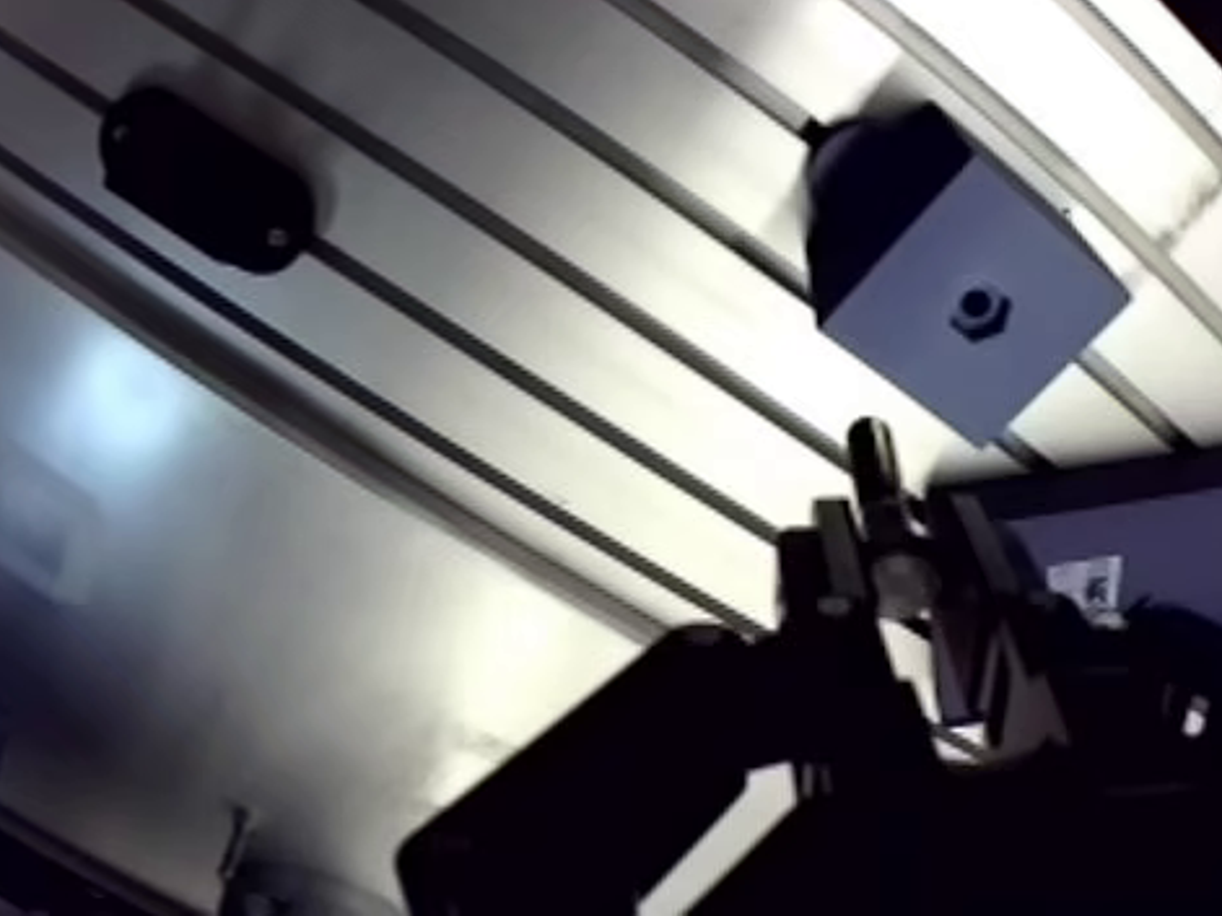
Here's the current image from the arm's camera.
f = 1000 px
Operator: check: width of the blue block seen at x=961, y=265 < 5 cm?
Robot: No
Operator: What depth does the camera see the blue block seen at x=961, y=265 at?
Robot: It's 29.7 cm away.
